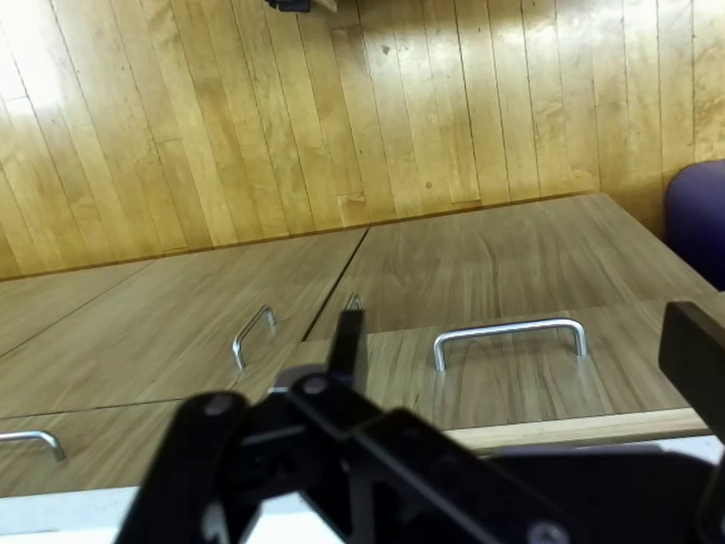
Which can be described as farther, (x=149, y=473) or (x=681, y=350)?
(x=681, y=350)

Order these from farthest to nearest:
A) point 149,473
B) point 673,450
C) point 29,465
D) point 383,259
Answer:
point 383,259 → point 29,465 → point 673,450 → point 149,473

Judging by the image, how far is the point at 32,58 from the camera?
1188 millimetres

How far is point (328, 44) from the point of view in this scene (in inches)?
42.92

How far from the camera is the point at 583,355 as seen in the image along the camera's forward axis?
0.421 metres

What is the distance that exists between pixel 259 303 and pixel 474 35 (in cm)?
66.0

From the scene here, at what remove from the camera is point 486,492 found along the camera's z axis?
77 mm

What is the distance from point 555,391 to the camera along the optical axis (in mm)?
389

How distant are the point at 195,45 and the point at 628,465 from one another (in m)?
1.205

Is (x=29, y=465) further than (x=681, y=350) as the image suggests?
Yes

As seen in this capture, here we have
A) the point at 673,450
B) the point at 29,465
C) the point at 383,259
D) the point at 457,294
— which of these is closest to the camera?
the point at 673,450

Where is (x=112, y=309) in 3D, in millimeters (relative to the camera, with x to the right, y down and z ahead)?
(-381, 57, 887)

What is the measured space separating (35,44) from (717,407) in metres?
1.375

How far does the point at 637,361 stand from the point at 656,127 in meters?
0.786

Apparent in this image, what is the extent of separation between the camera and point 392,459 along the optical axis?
0.286ft

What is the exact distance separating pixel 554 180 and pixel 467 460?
42.81 inches

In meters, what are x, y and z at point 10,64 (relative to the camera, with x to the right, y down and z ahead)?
(-0.714, -0.424, 1.199)

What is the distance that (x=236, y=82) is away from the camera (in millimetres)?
1142

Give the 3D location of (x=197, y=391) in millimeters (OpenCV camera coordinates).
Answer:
(-160, 117, 557)

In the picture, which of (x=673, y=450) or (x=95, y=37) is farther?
(x=95, y=37)

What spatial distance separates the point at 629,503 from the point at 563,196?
108.9 centimetres

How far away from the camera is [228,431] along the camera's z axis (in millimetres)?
103

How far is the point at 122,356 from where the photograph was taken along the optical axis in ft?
2.262
